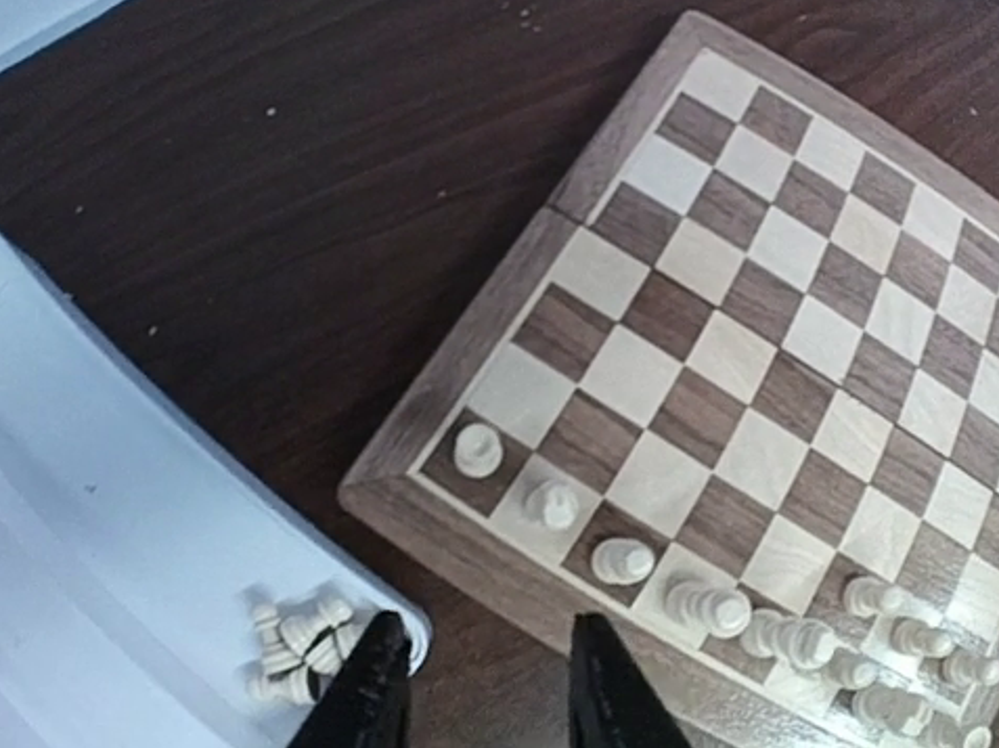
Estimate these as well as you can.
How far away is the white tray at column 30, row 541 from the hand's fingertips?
approximately 26.1 centimetres
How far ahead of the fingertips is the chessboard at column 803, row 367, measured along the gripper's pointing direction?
approximately 16.4 centimetres
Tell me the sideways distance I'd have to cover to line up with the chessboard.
12.6 centimetres to the right
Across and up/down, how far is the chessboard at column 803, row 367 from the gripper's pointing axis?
12.6 centimetres to the right; 5.5 centimetres down
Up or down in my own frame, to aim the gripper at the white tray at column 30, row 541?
down
